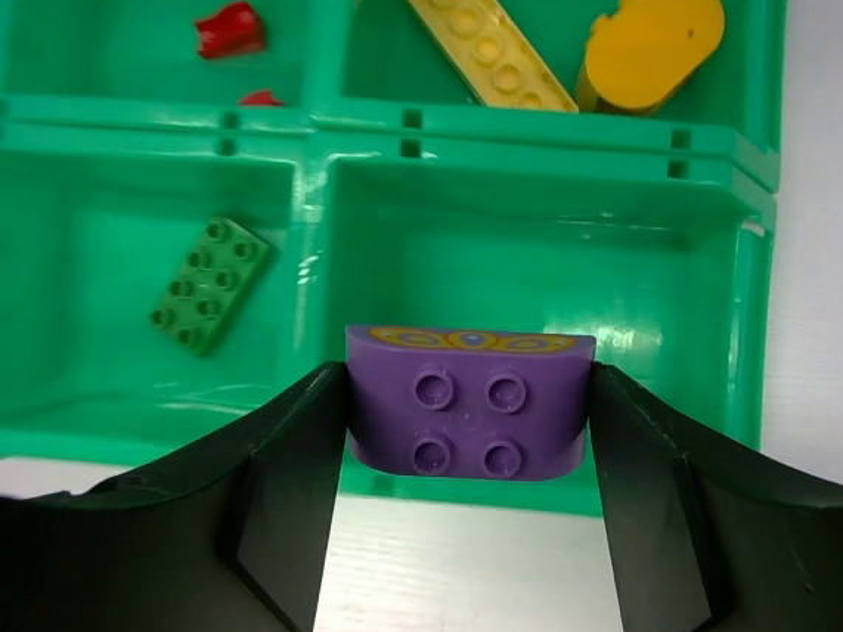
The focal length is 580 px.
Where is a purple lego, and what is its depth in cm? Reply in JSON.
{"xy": [451, 402], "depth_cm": 12.7}
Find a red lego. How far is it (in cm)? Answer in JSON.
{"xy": [234, 31], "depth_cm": 27.1}
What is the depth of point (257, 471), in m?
0.086
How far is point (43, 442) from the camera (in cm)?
20.4
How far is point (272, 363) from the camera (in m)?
0.276
